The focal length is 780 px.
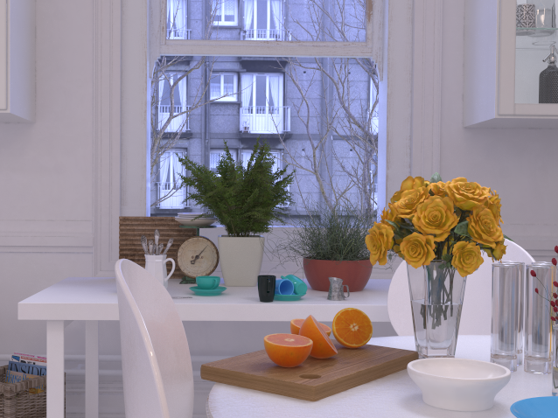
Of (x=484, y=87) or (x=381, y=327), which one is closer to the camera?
(x=484, y=87)

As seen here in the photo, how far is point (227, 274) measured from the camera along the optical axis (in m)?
2.69

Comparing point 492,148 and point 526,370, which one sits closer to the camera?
point 526,370

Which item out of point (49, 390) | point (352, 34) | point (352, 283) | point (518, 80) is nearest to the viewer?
point (49, 390)

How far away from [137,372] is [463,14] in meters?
2.80

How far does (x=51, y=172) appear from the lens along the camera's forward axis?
3204 millimetres

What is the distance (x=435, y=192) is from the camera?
1402 millimetres

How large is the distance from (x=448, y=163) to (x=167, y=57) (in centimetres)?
378

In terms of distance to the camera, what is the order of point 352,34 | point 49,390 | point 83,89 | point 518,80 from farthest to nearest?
point 352,34, point 83,89, point 518,80, point 49,390

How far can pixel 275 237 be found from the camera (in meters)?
3.31

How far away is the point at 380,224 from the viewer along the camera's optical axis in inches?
54.5

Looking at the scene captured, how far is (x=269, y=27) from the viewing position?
134 inches

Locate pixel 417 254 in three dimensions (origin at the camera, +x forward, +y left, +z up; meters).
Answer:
(1.32, -0.23, -0.08)

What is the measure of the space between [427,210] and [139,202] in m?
2.10

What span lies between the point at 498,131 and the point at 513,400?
2.32 meters

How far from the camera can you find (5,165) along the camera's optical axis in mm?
3190

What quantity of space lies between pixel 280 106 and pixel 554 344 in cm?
554

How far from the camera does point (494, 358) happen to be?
4.51 feet

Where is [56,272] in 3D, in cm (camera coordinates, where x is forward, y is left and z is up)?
(321, 94, -27)

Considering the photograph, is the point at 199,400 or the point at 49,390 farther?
the point at 199,400

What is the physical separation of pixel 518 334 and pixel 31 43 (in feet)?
7.88

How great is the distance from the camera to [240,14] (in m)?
3.40

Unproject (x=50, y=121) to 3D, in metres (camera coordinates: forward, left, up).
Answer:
(3.20, 0.96, 0.36)
